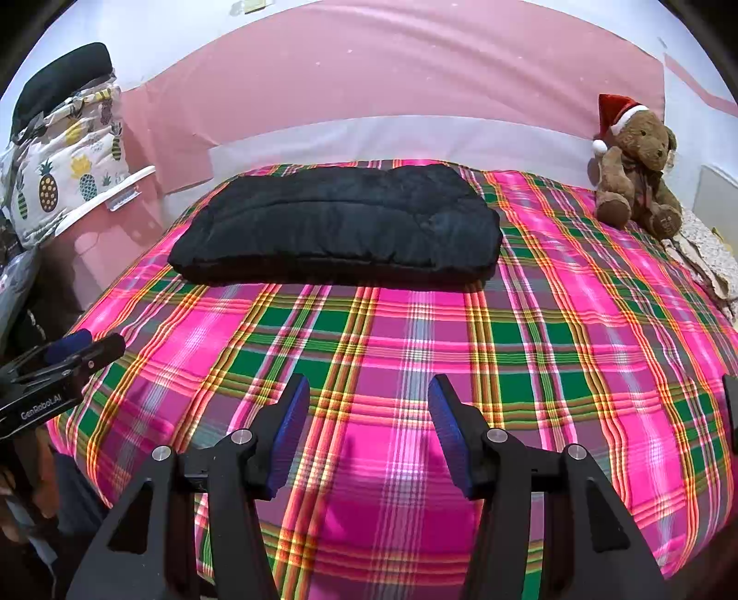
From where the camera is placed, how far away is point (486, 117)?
0.64 meters

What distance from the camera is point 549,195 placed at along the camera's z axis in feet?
2.02

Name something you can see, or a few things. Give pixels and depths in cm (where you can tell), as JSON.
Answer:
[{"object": "teddy bear", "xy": [639, 171]}, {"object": "black garment", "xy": [342, 226], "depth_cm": 33.0}]

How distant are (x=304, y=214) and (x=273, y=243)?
0.179 ft

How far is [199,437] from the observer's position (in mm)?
209

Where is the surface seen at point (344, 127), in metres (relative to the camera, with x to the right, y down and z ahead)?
(-0.070, -0.570, 0.756)

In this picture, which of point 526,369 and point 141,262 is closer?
point 526,369

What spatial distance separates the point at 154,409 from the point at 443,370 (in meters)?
0.31

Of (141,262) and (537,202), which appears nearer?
(141,262)

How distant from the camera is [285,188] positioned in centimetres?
38.0

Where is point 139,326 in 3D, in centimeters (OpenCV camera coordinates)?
(-34.4, 2.5, 32.8)

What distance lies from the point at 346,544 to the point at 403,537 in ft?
0.13

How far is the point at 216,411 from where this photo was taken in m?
0.23

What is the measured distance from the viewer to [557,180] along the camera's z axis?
0.70 m

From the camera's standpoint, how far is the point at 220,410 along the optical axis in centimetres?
23.4

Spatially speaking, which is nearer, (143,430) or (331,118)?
(143,430)

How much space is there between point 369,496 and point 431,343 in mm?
170

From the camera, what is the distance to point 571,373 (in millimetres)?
241
